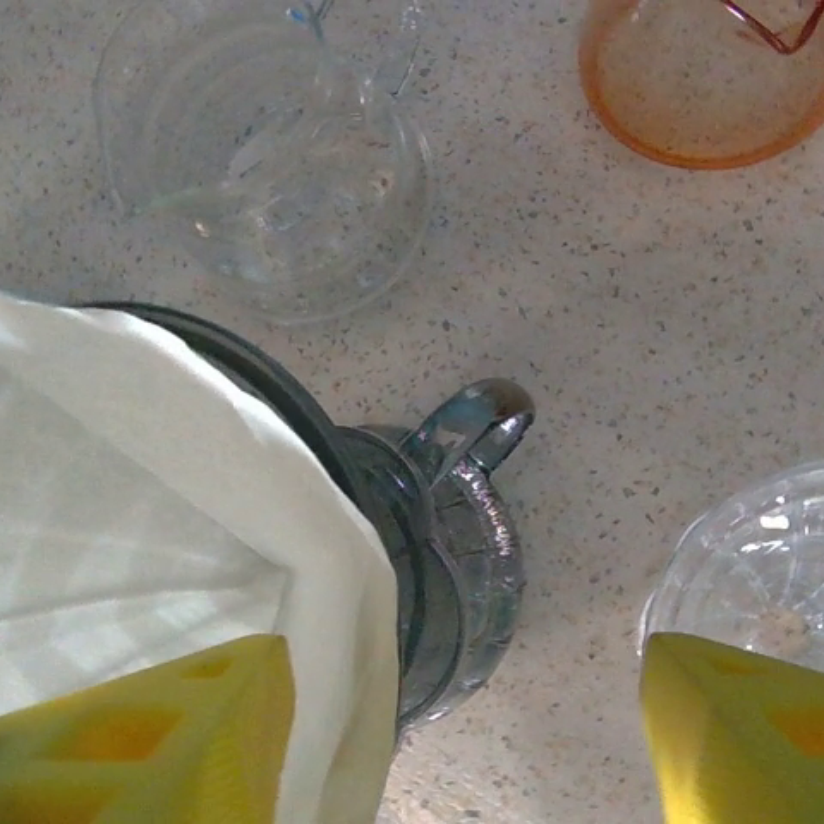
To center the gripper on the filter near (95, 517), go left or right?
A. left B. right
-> A. left
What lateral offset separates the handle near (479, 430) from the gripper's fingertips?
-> right: 5 millimeters
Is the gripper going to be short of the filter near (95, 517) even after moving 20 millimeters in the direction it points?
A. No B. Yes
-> B. Yes
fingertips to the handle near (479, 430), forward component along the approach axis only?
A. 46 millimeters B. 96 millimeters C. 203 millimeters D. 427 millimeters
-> B. 96 millimeters
